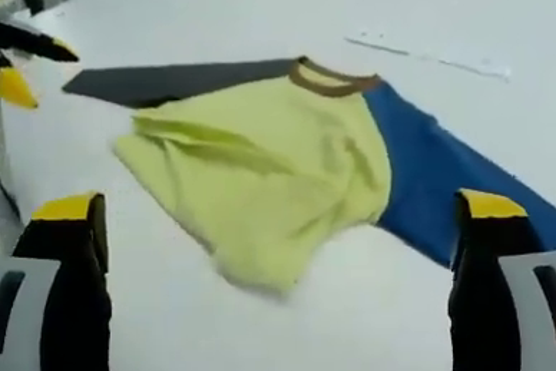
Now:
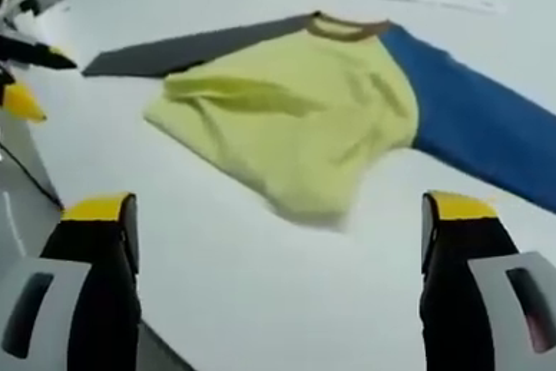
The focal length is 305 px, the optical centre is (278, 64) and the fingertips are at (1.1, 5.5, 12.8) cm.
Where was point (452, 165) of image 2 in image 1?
[417, 248]
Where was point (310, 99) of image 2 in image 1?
[276, 158]
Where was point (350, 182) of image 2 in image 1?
[304, 256]
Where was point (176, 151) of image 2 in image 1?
[136, 190]
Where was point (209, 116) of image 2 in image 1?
[172, 161]
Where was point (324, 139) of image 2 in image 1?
[284, 205]
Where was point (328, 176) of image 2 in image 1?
[283, 247]
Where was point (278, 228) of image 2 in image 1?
[224, 292]
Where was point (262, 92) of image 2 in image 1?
[228, 144]
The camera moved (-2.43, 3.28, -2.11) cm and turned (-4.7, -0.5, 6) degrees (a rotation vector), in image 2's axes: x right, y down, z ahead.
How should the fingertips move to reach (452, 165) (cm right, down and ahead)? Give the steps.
Same point in image 1: (417, 248)
Lens distortion: too large to triangulate
Estimated depth ≈ 22.8 cm
Right of the camera ≈ 15.4 cm
Down from the camera ≈ 9.0 cm
Offset = (right, down, depth) − fingertips = (15.4, 9.0, 22.8) − (1.1, 5.5, 12.8) = (14.3, 3.5, 10.0) cm
Is that point where the fingertips would close? no
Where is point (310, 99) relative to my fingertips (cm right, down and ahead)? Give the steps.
Same point in image 1: (276, 158)
Lens distortion: too large to triangulate
Estimated depth ≈ 32.8 cm
Right of the camera = (x − centre x) × depth / focal length = (310 − 278) × 32.8 / 305 = 3.4 cm
Down from the camera = (y − centre y) × depth / focal length = (99 − 64) × 32.8 / 305 = 3.8 cm
Offset = (right, down, depth) − fingertips = (3.4, 3.8, 32.8) − (1.1, 5.5, 12.8) = (2.3, -1.7, 20.0) cm
Is that point where the fingertips would close? no
